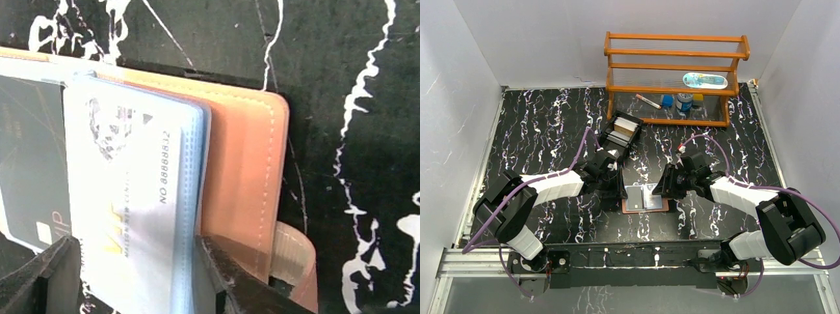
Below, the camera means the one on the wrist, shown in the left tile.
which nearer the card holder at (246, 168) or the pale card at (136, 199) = card holder
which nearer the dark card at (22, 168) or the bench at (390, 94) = bench
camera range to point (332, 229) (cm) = 13.8
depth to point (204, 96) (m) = 0.137
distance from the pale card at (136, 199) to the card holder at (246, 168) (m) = 0.044
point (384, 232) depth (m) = 0.130
